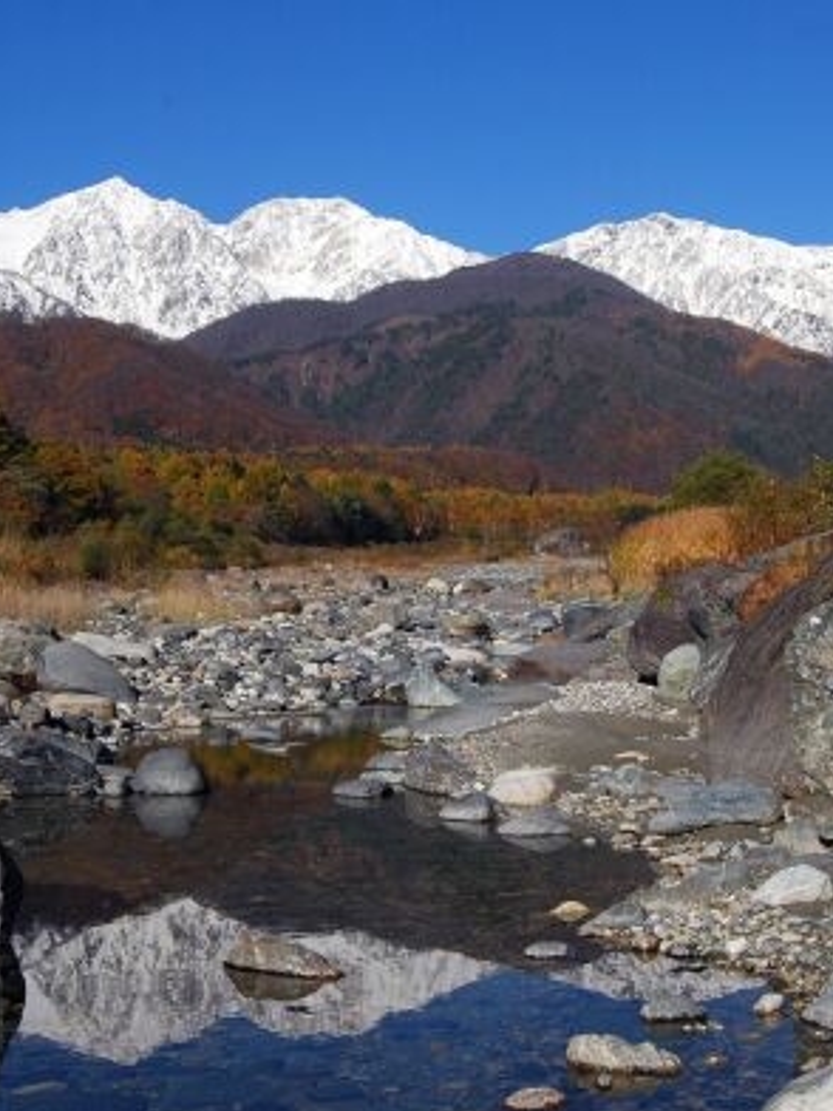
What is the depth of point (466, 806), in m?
10.633
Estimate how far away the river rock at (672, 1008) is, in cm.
651.6
